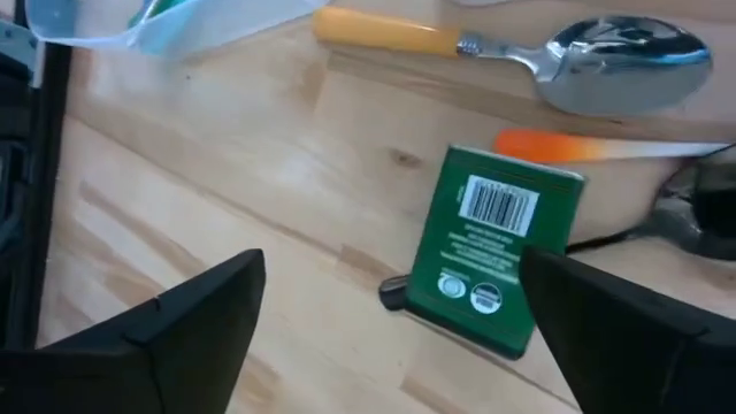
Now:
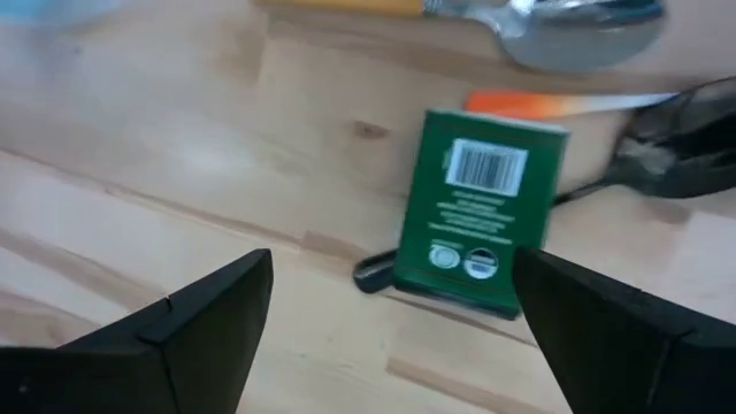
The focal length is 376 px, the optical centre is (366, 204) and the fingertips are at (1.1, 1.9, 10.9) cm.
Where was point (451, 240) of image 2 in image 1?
[459, 271]
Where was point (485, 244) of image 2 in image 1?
[492, 279]
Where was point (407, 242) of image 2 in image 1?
[419, 266]
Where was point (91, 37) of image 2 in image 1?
[199, 67]
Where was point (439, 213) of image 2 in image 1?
[451, 243]
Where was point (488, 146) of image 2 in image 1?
[500, 185]
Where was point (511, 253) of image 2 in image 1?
[517, 291]
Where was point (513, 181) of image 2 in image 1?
[523, 221]
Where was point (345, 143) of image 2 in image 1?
[383, 168]
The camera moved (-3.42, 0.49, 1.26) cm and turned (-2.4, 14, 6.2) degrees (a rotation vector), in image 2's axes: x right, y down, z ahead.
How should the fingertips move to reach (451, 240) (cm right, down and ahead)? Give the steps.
In image 1: (459, 271)
Lens distortion: small
Corrected for the turn = (459, 271) rotated by (2.4, -14, -6.2) degrees = (371, 248)
Disparity in x = 371 − 451 = -80 px
Pixels from centre = 371 − 366 = 5 px
Depth = (focal length × move right − pixels from centre × move ahead) ÷ disparity = (376 × (-3.42) − 5 × 1.26) ÷ (-80) = (-1285.92 − 6.3) ÷ (-80) = -1292.22 ÷ (-80) = 16.2 cm
Right of the camera = (x − centre x) × depth ÷ focal length = (451 − 366) × 16.2 ÷ 376 = 3.7 cm
Down from the camera = (y − centre y) × depth ÷ focal length = (240 − 204) × 16.2 ÷ 376 = 1.6 cm
Offset = (right, down, depth) − fingertips = (3.7, 1.6, 16.2) − (1.1, 1.9, 10.9) = (2.6, -0.3, 5.3) cm
Between the fingers? no
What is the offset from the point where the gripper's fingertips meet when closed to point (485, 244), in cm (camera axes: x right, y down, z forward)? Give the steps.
In image 1: (492, 279)
Lens distortion: small
Corrected for the turn = (492, 279) rotated by (2.4, -14, -6.2) degrees = (401, 251)
Disparity in x = 401 − 485 = -84 px
Pixels from centre = 401 − 366 = 35 px
Depth = (focal length × move right − pixels from centre × move ahead) ÷ disparity = (376 × (-3.42) − 35 × 1.26) ÷ (-84) = (-1285.92 − 44.1) ÷ (-84) = -1330.02 ÷ (-84) = 15.8 cm
Right of the camera = (x − centre x) × depth ÷ focal length = (485 − 366) × 15.8 ÷ 376 = 5.0 cm
Down from the camera = (y − centre y) × depth ÷ focal length = (244 − 204) × 15.8 ÷ 376 = 1.7 cm
Offset = (right, down, depth) − fingertips = (5.0, 1.7, 15.8) − (1.1, 1.9, 10.9) = (3.9, -0.2, 4.9) cm
Between the fingers? no
